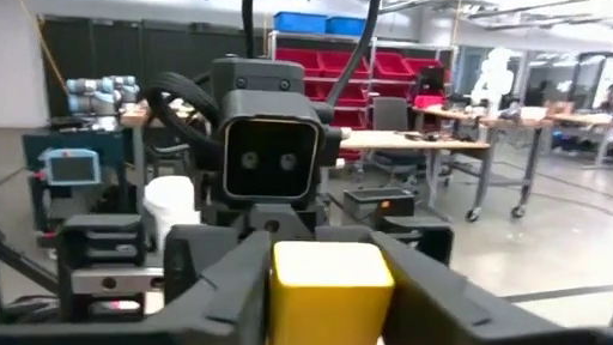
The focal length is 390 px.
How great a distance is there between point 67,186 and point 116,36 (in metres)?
2.592

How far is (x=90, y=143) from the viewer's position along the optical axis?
2483 mm

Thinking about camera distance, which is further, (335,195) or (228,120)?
(335,195)

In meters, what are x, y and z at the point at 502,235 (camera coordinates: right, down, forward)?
(1.770, 0.572, 3.598)

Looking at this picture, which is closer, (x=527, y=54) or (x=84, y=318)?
(x=84, y=318)

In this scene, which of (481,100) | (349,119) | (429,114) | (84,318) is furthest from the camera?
(349,119)

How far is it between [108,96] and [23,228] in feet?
4.238

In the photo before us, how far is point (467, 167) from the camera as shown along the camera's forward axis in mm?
4600

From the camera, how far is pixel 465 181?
509.6 centimetres

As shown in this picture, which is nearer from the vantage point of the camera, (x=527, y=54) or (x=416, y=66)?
(x=416, y=66)

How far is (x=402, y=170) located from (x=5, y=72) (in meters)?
5.234

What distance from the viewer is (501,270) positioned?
2977 millimetres

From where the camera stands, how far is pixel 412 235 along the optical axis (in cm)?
19.2

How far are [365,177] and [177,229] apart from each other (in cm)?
457.9

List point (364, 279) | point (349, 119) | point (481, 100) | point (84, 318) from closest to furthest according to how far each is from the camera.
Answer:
point (364, 279) → point (84, 318) → point (481, 100) → point (349, 119)

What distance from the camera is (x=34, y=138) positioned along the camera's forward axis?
236.2 centimetres

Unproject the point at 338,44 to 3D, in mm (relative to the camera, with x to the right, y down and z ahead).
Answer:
(378, -1550, 4779)

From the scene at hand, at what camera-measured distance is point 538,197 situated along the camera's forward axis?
4.753 meters

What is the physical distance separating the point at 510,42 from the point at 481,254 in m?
3.986

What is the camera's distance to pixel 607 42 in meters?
5.858

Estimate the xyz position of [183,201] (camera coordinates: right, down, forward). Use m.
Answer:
(-0.697, 0.166, 2.155)

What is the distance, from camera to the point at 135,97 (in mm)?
3340

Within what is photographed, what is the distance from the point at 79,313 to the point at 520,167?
18.517 feet
